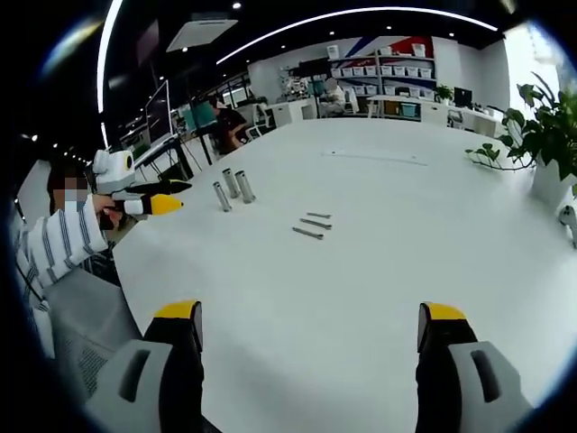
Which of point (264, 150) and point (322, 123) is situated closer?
point (264, 150)

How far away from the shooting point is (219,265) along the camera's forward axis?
9.87 inches

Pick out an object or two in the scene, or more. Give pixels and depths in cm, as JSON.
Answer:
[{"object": "monitor", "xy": [161, 107], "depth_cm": 51.7}]

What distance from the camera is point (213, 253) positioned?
275 mm

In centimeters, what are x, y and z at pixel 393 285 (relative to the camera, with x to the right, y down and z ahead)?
(10.0, 6.9, 17.8)

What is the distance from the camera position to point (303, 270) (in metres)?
0.22

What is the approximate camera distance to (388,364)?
117mm

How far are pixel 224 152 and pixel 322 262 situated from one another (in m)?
2.37

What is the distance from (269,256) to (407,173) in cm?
32.3

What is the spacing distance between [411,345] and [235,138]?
2445mm

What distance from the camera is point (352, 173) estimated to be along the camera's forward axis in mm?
387

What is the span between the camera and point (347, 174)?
0.39m

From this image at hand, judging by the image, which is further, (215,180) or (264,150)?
(264,150)

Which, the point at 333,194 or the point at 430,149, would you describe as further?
the point at 430,149

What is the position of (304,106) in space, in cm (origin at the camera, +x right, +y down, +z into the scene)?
(8.6, -229.4, 337.2)

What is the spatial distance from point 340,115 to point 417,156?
4.00m

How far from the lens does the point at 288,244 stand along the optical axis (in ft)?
0.85

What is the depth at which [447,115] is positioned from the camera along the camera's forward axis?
5.469 ft
